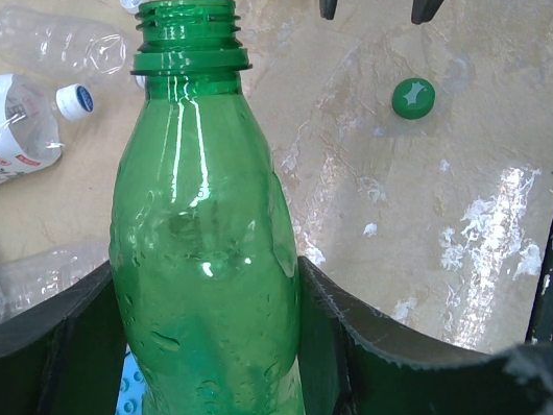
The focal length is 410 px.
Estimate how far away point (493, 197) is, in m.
0.277
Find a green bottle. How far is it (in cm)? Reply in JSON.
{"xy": [202, 254], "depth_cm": 9.9}
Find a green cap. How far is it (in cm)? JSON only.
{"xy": [413, 97], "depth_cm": 29.9}
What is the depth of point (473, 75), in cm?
30.3
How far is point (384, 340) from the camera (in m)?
0.074
